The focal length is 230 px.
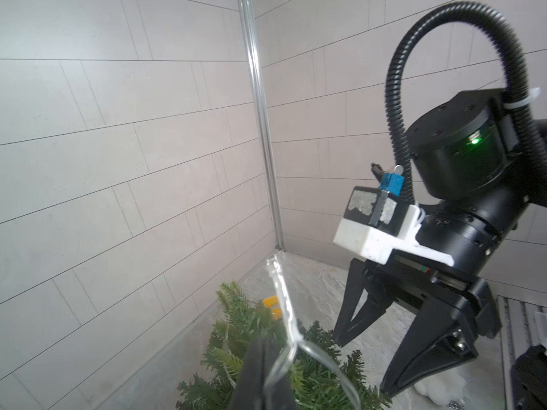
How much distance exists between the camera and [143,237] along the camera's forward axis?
0.59 metres

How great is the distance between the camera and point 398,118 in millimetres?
162

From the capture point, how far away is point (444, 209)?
0.22 metres

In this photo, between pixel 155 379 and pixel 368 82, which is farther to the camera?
pixel 368 82

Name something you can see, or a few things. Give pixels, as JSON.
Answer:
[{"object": "string lights", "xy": [282, 294]}]

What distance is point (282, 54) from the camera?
76.3cm

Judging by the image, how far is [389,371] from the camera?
0.18m

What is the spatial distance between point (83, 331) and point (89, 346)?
0.139 feet

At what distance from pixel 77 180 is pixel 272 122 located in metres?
0.63

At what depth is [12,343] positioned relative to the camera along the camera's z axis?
42.4 cm

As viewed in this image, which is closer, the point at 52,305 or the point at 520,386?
the point at 520,386

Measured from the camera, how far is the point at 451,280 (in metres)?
0.18

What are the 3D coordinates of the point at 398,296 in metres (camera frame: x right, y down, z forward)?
(0.122, 0.085, 0.226)

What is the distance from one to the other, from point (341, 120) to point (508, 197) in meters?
0.58

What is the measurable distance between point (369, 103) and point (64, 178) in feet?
2.53

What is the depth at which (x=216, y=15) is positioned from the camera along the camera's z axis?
2.257 ft

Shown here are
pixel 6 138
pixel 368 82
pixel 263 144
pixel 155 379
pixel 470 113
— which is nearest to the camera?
pixel 470 113

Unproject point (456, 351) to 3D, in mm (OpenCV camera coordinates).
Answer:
(138, 103, 174)
